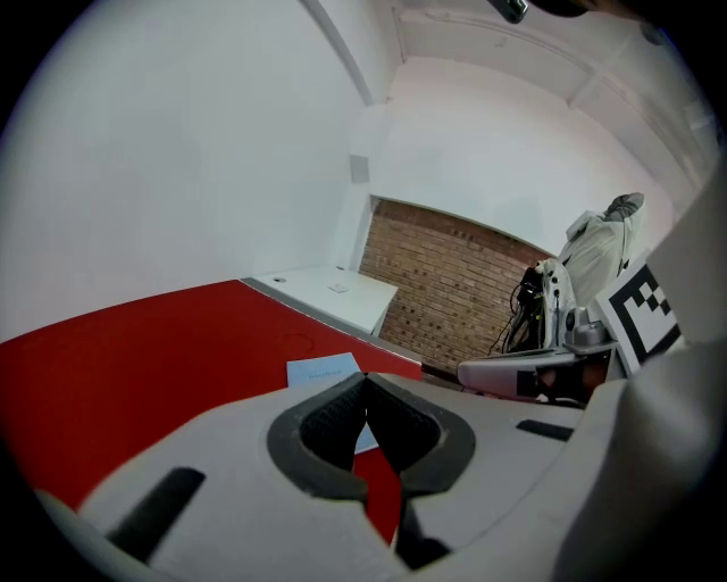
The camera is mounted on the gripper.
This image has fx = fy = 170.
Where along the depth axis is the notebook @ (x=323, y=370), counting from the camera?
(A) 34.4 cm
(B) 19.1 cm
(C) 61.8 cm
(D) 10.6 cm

A

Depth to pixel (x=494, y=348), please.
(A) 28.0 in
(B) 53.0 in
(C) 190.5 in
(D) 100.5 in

B

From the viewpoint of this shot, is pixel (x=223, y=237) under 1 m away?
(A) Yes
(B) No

A

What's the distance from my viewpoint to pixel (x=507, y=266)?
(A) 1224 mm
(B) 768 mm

A

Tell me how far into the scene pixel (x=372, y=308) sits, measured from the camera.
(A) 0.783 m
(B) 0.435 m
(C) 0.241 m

A

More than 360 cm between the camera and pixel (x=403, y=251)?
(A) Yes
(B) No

B

